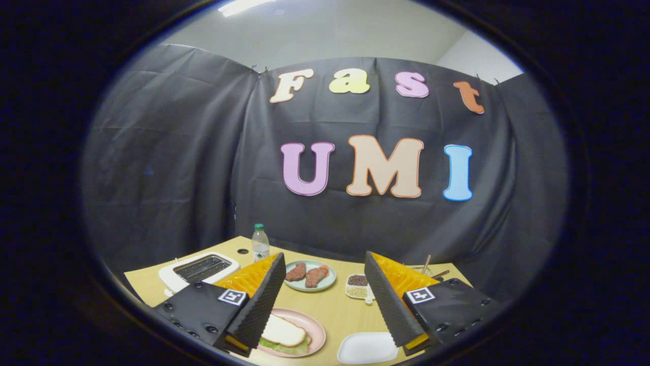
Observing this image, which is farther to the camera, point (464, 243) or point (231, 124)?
point (231, 124)

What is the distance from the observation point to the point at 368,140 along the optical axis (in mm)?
710

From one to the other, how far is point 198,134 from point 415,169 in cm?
111.1

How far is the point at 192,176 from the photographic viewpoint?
0.626m

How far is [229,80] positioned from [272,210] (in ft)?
3.373

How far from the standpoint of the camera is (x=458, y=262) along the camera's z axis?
592 millimetres

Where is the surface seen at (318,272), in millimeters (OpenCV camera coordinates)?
(-43, 345, 537)

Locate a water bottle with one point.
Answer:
(260, 243)

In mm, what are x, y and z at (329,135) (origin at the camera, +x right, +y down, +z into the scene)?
(-1, -295, 754)

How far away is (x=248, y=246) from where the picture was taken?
690 millimetres

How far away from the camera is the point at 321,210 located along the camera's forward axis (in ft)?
2.580

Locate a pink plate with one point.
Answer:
[314, 325]

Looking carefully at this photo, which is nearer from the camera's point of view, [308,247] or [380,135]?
[380,135]

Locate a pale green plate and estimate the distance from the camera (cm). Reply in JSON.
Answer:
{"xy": [329, 280], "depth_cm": 50.5}

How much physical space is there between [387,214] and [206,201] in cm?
92.3

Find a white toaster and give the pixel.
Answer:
(199, 269)

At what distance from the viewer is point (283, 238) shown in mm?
846

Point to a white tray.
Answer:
[366, 348]

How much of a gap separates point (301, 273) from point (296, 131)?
2.428 feet

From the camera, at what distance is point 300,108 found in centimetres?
78.2

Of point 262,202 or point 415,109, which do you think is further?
point 262,202

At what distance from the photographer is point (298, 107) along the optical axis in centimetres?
78.4
